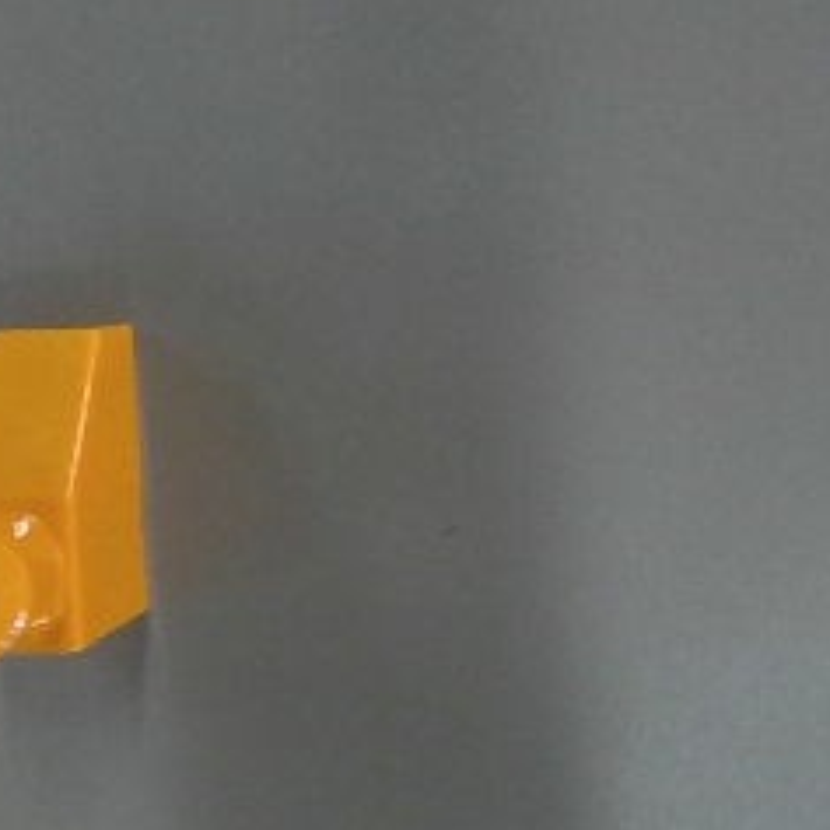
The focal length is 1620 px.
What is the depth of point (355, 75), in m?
0.340
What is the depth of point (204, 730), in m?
0.353
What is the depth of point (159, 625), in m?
0.352
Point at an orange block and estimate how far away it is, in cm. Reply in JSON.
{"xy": [26, 565], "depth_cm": 30.3}
